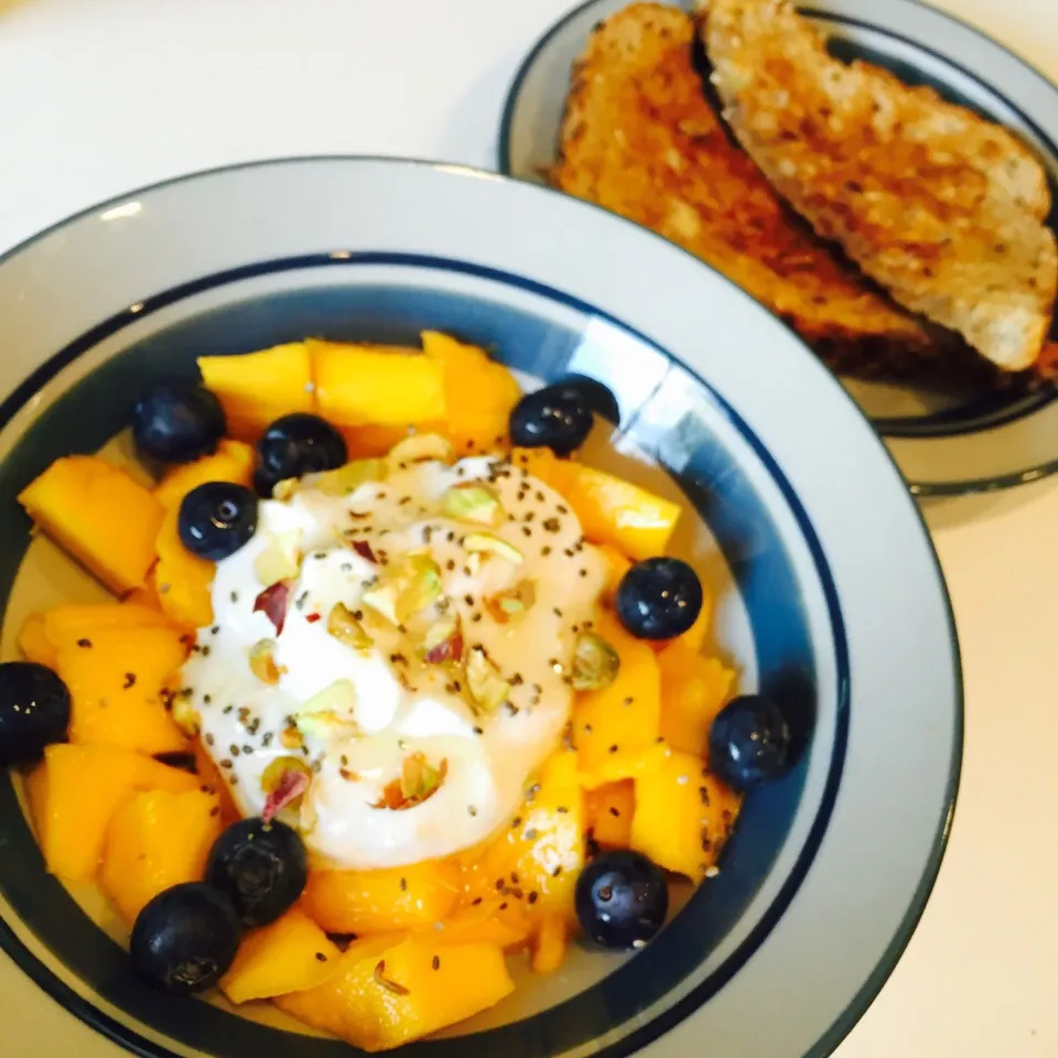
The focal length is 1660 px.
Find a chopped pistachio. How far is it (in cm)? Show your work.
Pixel: (346, 477)
Endpoints: (301, 486), (387, 468)
Span in pixels = √((387 - 301)² + (486 - 468)²) = 88 px
Real span ≈ 1.5 cm
Depth = focal length · real span / span in pixels = 1660 · 1.5 / 88 = 28.3 cm
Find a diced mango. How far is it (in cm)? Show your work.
Pixel: (403, 992)
Endpoints: (287, 1012), (505, 970)
Span in pixels = √((505 - 287)² + (1012 - 970)²) = 222 px
Real span ≈ 3.2 cm
Depth = focal length · real span / span in pixels = 1660 · 3.2 / 222 = 23.9 cm
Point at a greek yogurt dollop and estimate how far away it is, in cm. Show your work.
Pixel: (390, 661)
Endpoints: (241, 810), (559, 496)
Span in pixels = √((559 - 241)² + (810 - 496)²) = 447 px
Real span ≈ 7.0 cm
Depth = focal length · real span / span in pixels = 1660 · 7.0 / 447 = 26.0 cm
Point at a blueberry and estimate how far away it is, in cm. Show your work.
Pixel: (185, 938)
Endpoints: (147, 979), (226, 896)
Span in pixels = √((226 - 147)² + (979 - 896)²) = 115 px
Real span ≈ 1.6 cm
Depth = focal length · real span / span in pixels = 1660 · 1.6 / 115 = 23.1 cm
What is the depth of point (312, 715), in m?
0.254
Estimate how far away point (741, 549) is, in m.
0.275
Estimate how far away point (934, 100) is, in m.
0.363
